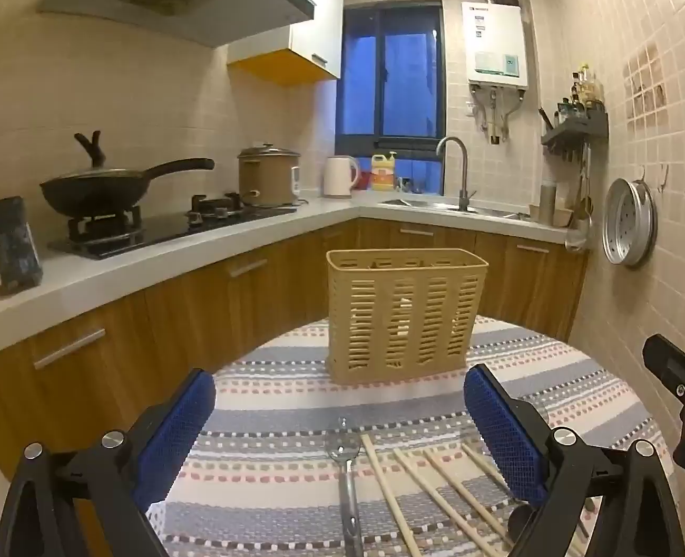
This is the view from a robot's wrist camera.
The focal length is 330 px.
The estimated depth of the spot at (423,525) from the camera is 0.19 m.
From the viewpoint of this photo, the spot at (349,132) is 1.99 m away.
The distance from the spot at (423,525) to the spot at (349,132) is 2.13 m.
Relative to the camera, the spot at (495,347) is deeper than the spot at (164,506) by 0.26 m.
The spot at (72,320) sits 0.36 m from the camera.
